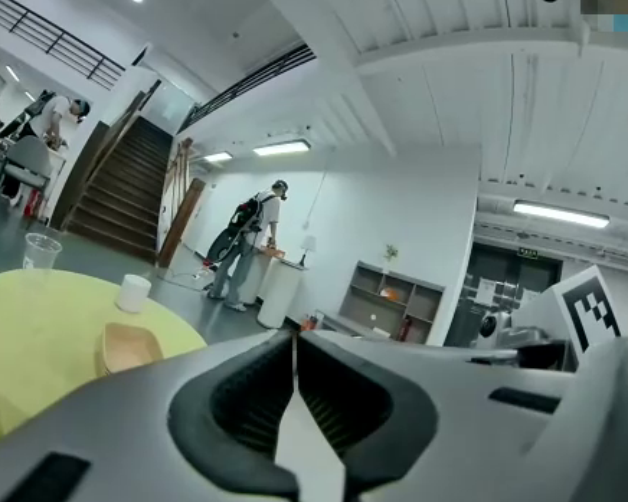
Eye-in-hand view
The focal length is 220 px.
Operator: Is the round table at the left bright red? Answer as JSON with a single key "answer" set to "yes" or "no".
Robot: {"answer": "no"}
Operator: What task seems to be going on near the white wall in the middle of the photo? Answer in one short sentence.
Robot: A person wearing a backpack seems to be handling something on top of a white stand.
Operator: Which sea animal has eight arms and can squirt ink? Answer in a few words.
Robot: An octopus
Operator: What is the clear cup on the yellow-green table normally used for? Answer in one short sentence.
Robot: It is normally used for holding drinks.
Operator: Checking: how far is the staircase at (x=127, y=192) from my camera right now? I need it in centimeters. Roughly is fine.
Robot: The staircase at (x=127, y=192) sits about 258 cm away.
